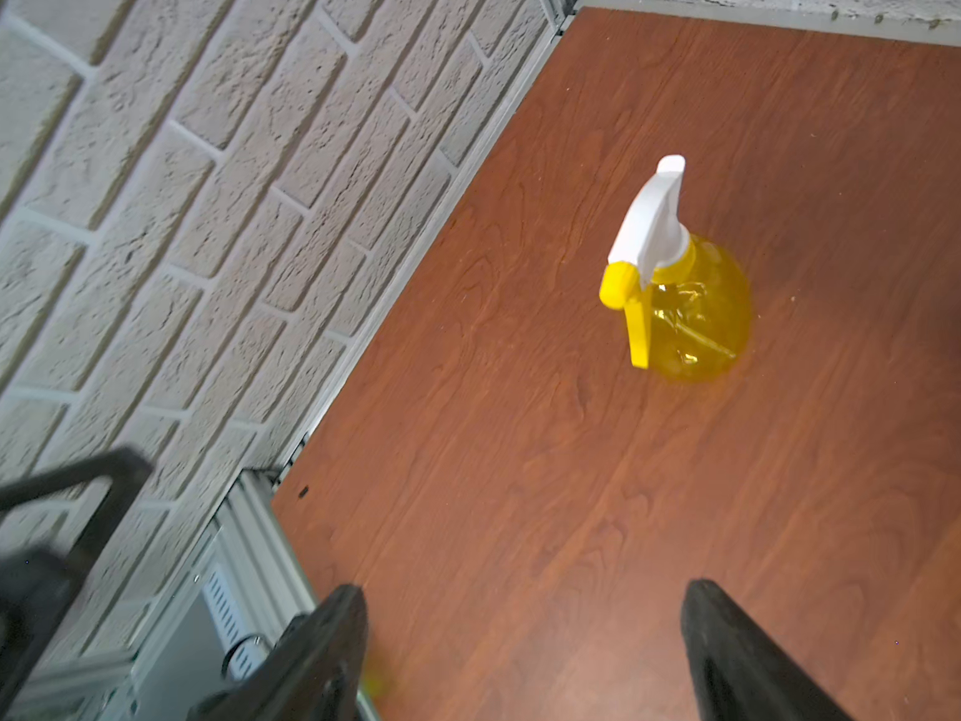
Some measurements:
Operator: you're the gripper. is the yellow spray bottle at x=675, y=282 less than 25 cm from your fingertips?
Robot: Yes.
